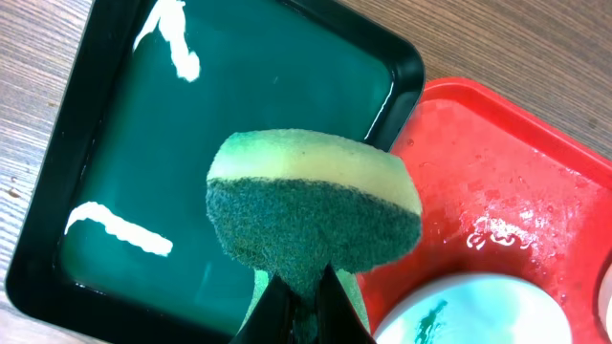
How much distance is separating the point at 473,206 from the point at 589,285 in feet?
0.47

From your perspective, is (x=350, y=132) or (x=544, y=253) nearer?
(x=350, y=132)

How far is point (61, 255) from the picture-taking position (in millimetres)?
237

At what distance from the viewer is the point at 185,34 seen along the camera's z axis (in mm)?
205

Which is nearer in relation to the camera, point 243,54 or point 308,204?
point 308,204

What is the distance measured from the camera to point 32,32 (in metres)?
0.20

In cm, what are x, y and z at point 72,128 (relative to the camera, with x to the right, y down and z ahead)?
(-14.9, -2.8, 19.5)

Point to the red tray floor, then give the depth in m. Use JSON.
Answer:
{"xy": [497, 220], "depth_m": 0.256}

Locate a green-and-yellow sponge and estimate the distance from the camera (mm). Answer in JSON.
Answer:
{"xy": [316, 210], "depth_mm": 77}

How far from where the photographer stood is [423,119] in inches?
9.08

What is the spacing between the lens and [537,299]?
0.26 meters

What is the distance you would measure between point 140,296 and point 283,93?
200 millimetres

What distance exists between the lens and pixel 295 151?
0.261 ft

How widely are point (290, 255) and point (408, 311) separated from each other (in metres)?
0.23

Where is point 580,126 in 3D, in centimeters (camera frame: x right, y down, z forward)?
(21.7, -3.7, 24.2)

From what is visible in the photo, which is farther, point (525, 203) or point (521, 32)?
point (525, 203)

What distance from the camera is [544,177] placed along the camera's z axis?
0.814ft

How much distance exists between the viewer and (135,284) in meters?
0.25

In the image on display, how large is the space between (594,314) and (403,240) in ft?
1.09
